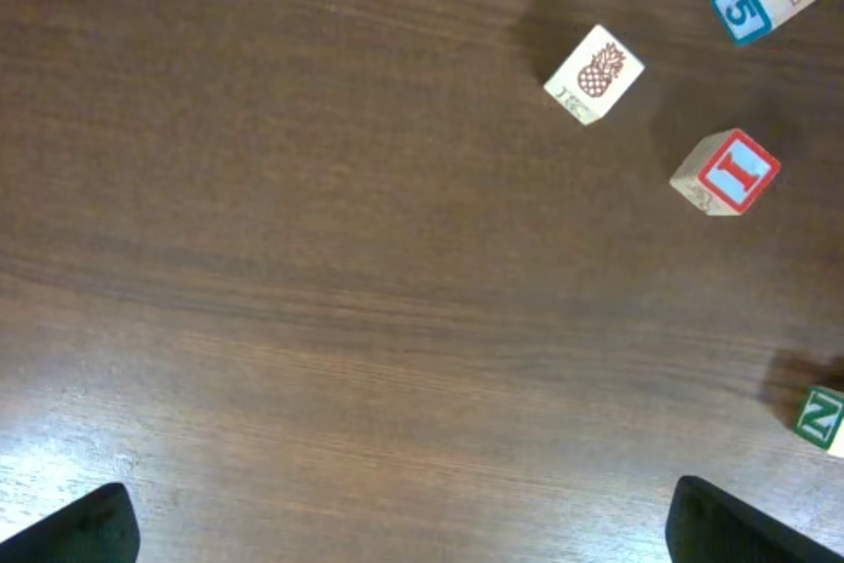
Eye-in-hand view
### If a robot asked for the item further left, in the camera's view, chose wrongly, which did it take, the red-bordered block at (738, 172) or the pineapple block at (600, 70)?
(A) the pineapple block
(B) the red-bordered block
(B)

### If a plate must go to the left of both the pineapple block at (600, 70) and the red-bordered block at (738, 172) in the image, which one must it go beside, the pineapple block at (600, 70) or the red-bordered block at (738, 172)?
(A) the red-bordered block
(B) the pineapple block
(B)

